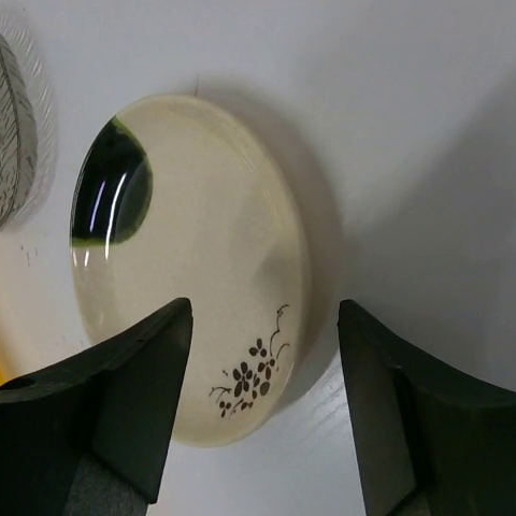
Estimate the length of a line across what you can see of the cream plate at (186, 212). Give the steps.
Actual span ~ 14.6 cm
Opposite edges: (174, 96), (208, 445)
Apparent span = sqrt((208 - 174)**2 + (445 - 96)**2) = 351 px
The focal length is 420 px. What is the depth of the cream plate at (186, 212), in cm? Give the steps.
Distance = focal length * actual span / apparent span = 420 * 14.6 / 351 = 17.5 cm
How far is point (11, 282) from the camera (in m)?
0.319
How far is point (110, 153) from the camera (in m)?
0.200
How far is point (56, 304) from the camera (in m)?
0.280
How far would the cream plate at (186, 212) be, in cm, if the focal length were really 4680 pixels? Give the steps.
Distance = focal length * actual span / apparent span = 4680 * 14.6 / 351 = 194.7 cm
